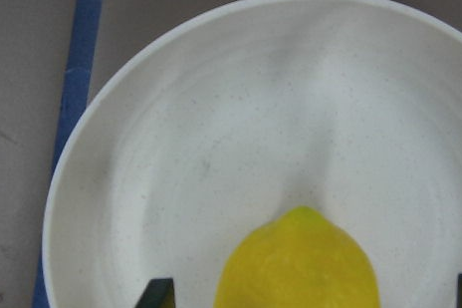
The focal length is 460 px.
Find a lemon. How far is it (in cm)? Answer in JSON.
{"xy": [298, 298], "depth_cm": 14.4}
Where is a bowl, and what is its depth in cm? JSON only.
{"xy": [342, 104], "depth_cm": 18.8}
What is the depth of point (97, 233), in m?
0.19
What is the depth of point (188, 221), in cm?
19.4
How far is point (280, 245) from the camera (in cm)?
15.3
